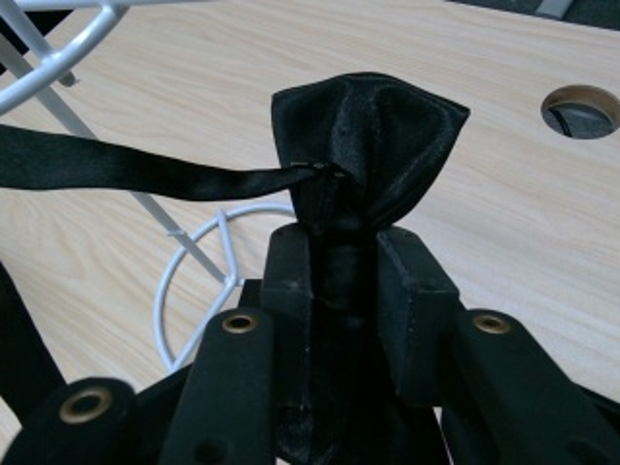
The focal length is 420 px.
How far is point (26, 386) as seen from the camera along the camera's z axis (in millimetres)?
87

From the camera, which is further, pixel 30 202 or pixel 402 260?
pixel 30 202

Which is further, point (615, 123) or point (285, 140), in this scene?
point (615, 123)

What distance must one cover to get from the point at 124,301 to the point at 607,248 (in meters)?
0.30

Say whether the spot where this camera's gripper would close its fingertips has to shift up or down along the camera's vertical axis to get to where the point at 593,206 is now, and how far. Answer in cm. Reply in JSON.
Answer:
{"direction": "up", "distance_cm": 2.2}

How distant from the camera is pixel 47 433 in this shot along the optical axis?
0.05m

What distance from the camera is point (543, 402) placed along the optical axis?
5.4 cm

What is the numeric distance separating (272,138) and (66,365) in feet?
0.71

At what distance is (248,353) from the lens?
2.51 inches

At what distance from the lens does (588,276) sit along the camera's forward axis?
23.4 cm

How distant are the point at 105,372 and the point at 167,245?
0.308 ft

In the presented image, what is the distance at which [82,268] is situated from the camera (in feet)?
1.03

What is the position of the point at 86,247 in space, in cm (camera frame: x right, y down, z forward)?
(-17.3, 1.1, 32.1)

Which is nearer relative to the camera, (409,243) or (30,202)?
(409,243)

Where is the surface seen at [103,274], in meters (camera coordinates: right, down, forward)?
(-0.151, 0.031, 0.306)

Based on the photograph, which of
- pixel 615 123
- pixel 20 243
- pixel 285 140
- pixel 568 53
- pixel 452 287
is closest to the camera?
pixel 452 287

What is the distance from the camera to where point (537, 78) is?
0.30 m

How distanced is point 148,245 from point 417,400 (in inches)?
10.66

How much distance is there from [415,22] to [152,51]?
0.850 ft

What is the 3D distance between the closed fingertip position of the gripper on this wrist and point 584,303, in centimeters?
18.5

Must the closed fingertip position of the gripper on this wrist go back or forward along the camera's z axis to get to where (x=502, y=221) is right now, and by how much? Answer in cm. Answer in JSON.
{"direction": "forward", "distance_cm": 14.7}

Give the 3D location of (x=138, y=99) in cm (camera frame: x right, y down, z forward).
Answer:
(-16.1, -12.5, 39.2)

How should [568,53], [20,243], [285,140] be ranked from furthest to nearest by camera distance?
[20,243], [568,53], [285,140]

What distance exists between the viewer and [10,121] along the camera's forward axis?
0.42 m

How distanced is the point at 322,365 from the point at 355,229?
31 millimetres

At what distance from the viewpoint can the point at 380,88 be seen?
93 mm

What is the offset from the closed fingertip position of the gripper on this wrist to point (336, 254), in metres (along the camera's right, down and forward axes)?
(-0.001, -0.001, -0.016)
